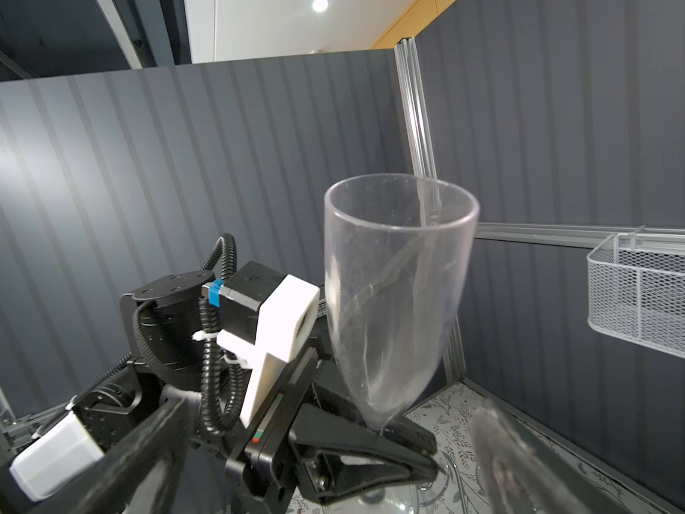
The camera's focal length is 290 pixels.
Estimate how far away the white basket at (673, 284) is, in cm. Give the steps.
Actual span ≈ 16.4 cm
Edge pixels: (672, 231), (672, 354)
Span in pixels = 354 − 231 = 123 px
Depth = focal length × actual span / span in pixels = 290 × 16.4 / 123 = 38.7 cm
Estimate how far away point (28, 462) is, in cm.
29.7
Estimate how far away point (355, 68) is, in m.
0.729
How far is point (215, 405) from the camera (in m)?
0.184
